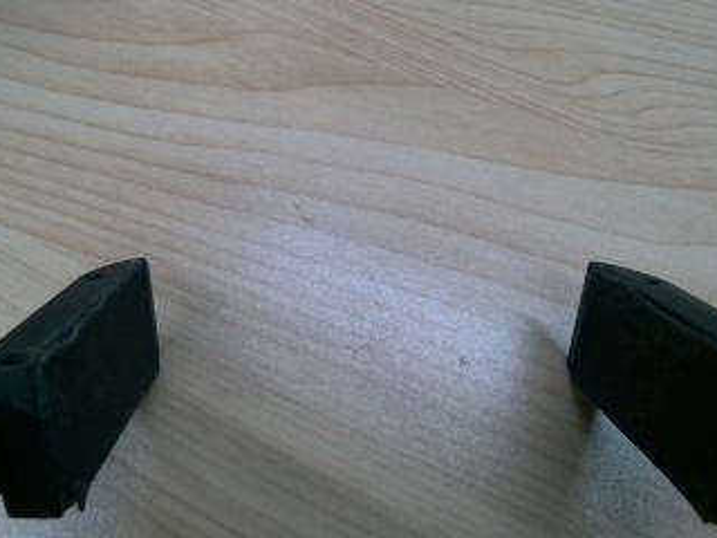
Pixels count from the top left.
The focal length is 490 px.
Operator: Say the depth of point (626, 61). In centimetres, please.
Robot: 14.5 centimetres
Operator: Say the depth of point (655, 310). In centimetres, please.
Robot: 7.4 centimetres
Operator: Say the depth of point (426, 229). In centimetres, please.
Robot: 11.5 centimetres
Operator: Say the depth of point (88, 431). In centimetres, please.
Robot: 6.5 centimetres
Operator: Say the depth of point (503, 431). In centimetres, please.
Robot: 9.6 centimetres
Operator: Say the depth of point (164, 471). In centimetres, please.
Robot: 8.8 centimetres
